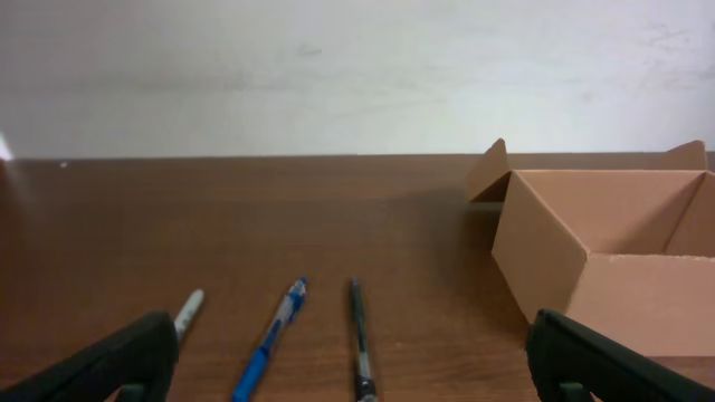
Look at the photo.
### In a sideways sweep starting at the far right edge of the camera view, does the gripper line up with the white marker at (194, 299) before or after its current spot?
after

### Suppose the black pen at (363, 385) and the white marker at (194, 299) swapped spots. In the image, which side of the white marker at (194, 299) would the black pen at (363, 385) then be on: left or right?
left

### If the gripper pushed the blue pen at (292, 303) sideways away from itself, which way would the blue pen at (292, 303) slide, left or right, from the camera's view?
left

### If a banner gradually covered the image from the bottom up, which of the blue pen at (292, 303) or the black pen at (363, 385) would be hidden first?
the black pen

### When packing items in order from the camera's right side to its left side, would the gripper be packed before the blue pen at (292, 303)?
yes

